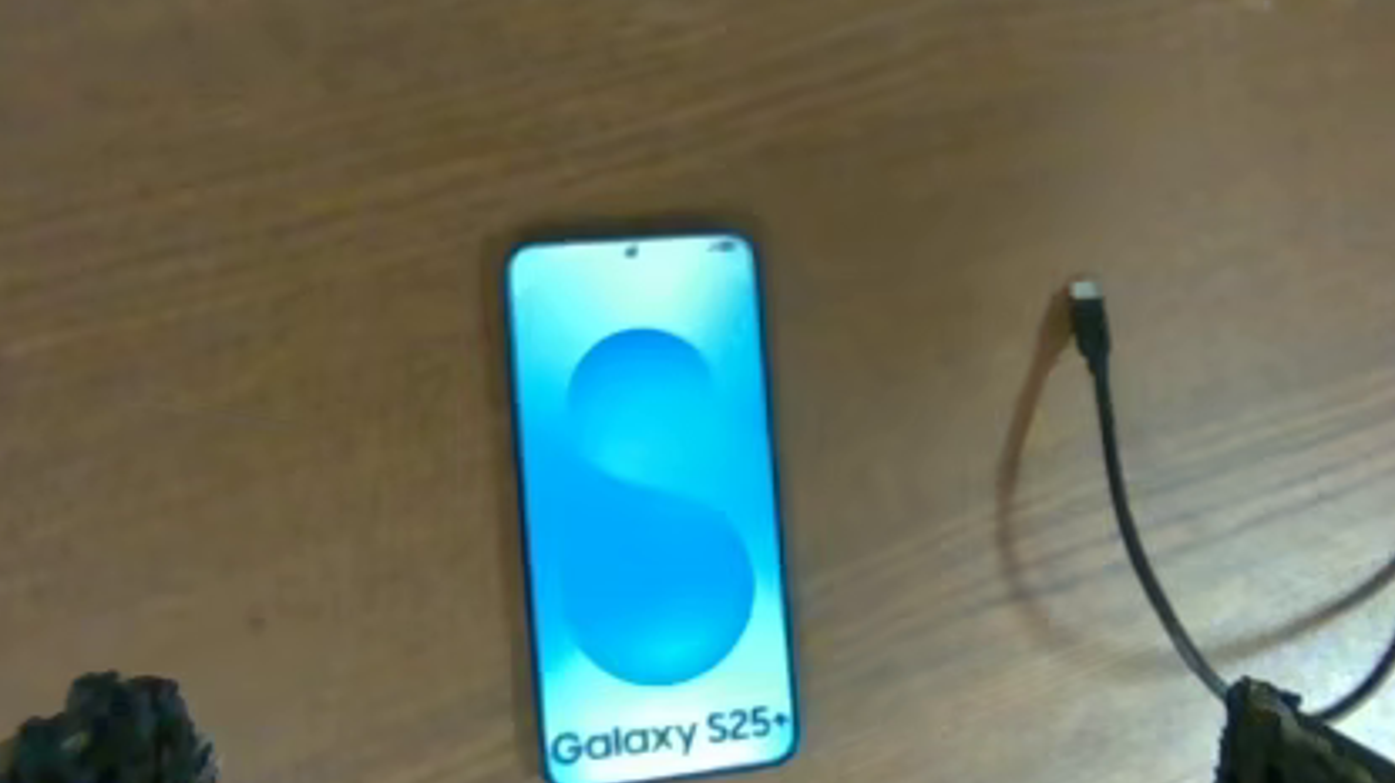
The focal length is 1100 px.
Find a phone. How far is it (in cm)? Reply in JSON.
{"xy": [640, 374], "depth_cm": 32.0}
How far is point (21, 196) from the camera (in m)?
0.30
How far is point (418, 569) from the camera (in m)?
0.31
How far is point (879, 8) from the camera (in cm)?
35.4
